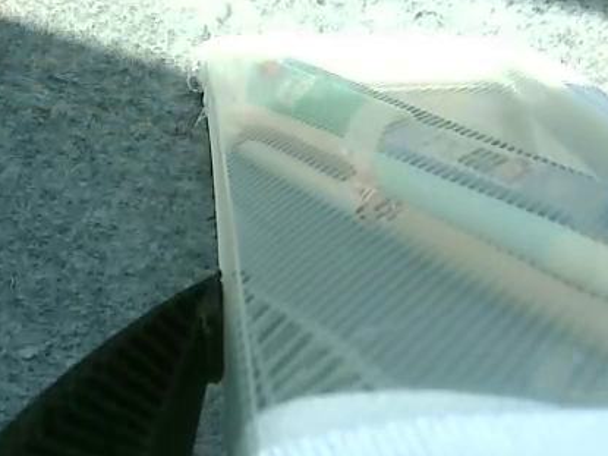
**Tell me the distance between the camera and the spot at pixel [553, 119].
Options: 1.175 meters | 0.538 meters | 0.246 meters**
0.246 meters

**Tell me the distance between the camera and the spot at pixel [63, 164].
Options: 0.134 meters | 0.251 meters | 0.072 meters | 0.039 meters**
0.251 meters

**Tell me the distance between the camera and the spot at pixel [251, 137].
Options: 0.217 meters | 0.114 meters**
0.217 meters

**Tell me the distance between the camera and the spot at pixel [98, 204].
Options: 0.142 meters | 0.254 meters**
0.254 meters

